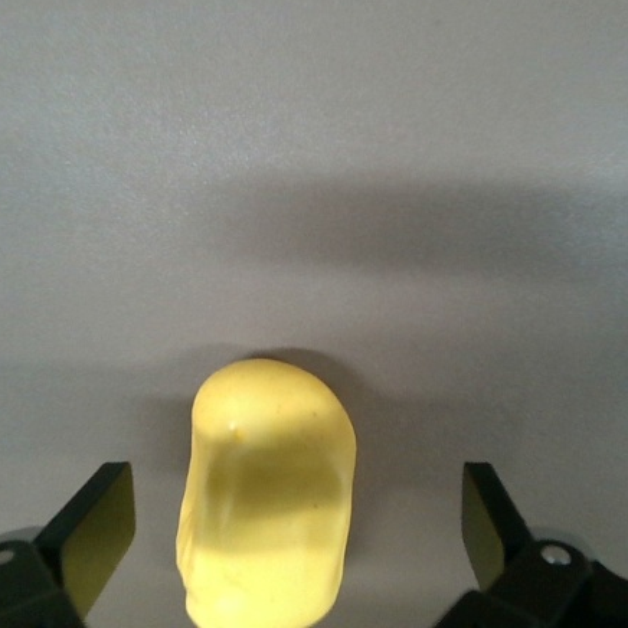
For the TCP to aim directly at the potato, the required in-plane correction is 8 millimetres to the left and 6 millimetres up.
